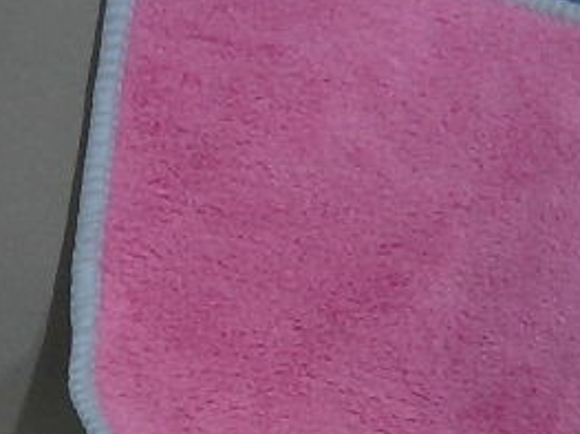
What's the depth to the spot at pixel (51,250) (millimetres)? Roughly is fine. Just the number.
233
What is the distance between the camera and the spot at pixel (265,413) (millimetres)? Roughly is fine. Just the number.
251
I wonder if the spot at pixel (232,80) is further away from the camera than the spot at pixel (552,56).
No
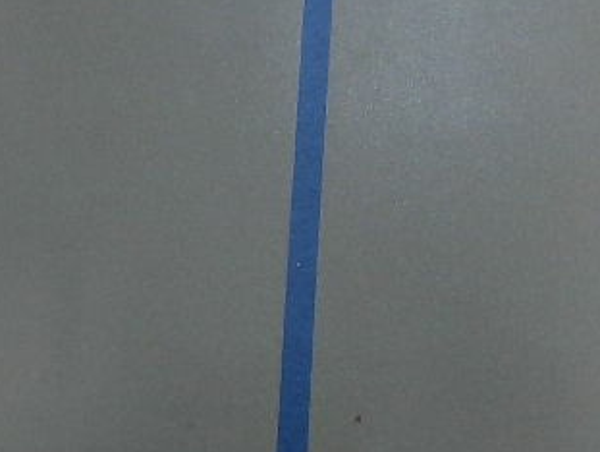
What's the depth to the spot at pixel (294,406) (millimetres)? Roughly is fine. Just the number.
293
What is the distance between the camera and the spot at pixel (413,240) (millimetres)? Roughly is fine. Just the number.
304
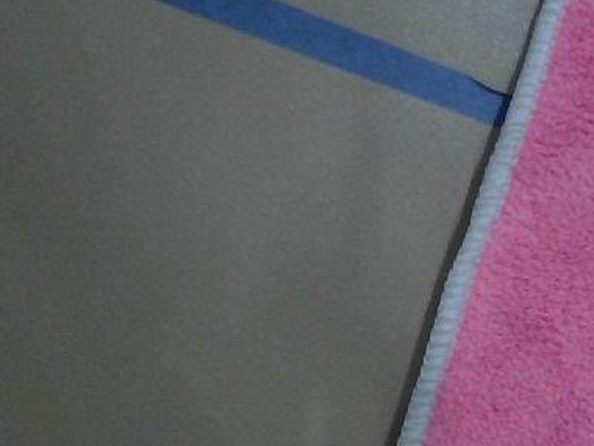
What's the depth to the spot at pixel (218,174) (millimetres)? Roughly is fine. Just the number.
170
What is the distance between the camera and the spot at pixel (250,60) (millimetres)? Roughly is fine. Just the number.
174
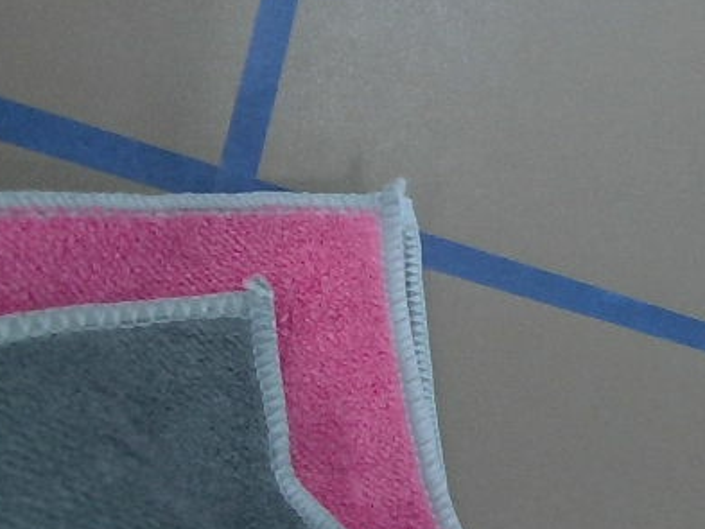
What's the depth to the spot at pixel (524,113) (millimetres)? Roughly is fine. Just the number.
256
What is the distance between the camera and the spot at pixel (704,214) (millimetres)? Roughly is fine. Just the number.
281
